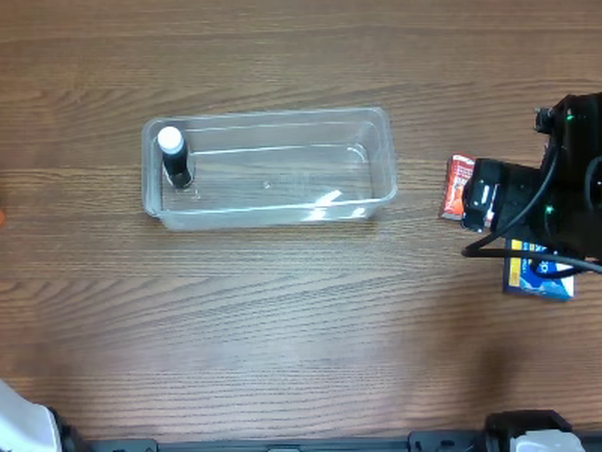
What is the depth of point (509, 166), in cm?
61.2
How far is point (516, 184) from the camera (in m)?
0.61
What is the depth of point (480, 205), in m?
0.63
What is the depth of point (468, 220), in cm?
63.4
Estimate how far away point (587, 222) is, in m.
0.47
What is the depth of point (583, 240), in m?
0.47
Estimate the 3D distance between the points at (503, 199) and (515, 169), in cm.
2.9
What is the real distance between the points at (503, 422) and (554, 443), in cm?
5.6
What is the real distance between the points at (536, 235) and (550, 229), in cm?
3.7
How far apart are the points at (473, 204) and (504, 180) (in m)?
0.04
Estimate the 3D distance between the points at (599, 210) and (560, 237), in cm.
9.6
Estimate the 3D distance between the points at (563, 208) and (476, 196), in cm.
9.4
